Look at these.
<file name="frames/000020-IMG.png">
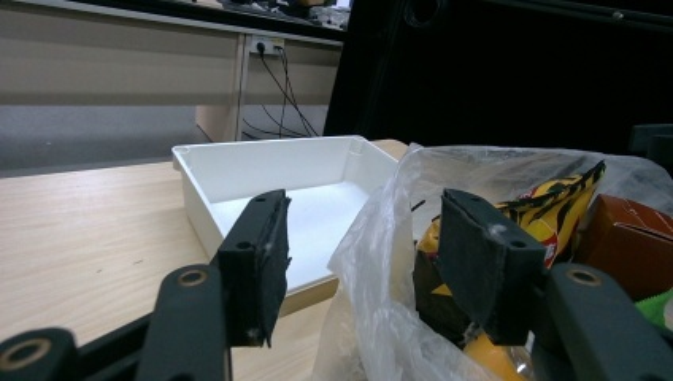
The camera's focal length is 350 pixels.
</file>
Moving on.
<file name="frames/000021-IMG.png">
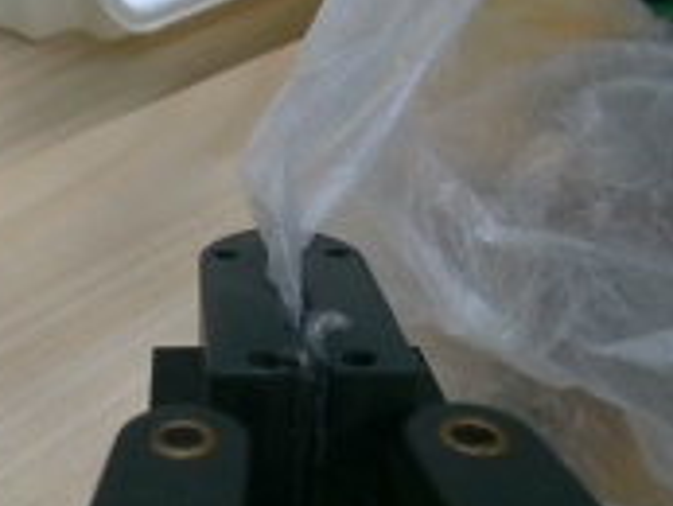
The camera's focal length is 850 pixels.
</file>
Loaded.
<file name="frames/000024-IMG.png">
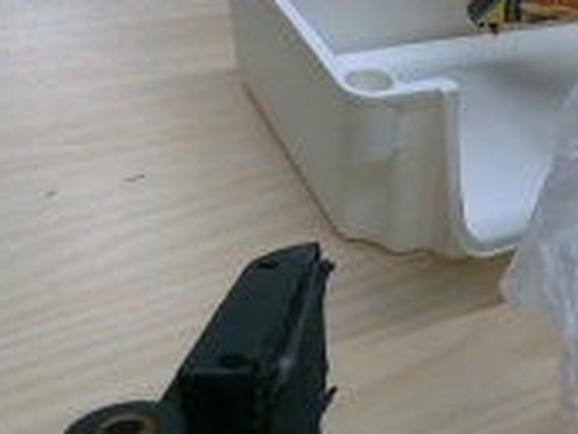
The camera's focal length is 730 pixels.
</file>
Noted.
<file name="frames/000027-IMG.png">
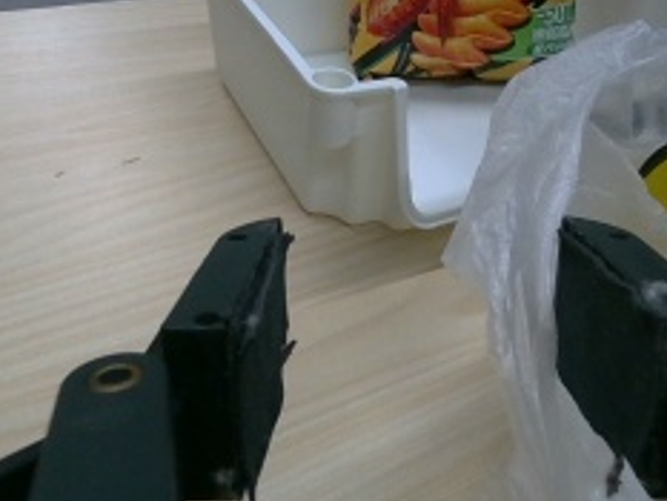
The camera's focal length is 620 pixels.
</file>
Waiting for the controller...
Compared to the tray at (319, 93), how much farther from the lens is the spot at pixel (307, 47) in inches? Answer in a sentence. The spot at pixel (307, 47) is farther by 7.1 inches.
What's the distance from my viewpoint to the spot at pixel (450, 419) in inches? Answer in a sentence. It's 8.7 inches away.
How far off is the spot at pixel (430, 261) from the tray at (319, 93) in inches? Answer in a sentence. It comes to 3.8 inches.
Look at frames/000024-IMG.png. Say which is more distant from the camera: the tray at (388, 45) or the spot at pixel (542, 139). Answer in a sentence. It's the tray at (388, 45).
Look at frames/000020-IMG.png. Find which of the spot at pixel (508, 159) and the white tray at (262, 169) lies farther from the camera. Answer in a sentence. The farther one is the white tray at (262, 169).
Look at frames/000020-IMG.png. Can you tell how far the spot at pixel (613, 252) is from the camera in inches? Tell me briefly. Looks like 9.0 inches.
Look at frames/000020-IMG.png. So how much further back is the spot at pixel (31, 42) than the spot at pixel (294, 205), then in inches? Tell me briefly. Close to 27.1 inches.
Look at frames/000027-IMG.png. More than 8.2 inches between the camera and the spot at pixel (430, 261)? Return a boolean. true
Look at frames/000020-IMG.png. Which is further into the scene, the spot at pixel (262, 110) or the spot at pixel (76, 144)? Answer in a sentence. That would be the spot at pixel (262, 110).
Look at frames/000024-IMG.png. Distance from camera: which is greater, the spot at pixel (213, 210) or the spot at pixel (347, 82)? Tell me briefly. The spot at pixel (213, 210), I'd say.
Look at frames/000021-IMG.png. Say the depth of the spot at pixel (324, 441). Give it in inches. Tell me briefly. Around 3.2 inches.
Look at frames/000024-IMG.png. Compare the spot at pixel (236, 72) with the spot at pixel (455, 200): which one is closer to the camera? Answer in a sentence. The nearer one is the spot at pixel (455, 200).
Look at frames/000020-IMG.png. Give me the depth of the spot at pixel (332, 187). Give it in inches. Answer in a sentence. I'd estimate 22.2 inches.
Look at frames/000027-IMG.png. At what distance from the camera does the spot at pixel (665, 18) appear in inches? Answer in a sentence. That's 15.2 inches.
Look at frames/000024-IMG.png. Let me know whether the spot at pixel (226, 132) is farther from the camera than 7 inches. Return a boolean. true
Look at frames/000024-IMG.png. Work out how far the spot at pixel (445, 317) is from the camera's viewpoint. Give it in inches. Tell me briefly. Somewhere near 10.1 inches.
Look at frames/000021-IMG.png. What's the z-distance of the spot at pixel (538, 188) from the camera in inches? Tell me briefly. 7.2 inches, roughly.
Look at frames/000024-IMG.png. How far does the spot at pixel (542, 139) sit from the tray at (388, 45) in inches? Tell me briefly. Close to 4.6 inches.
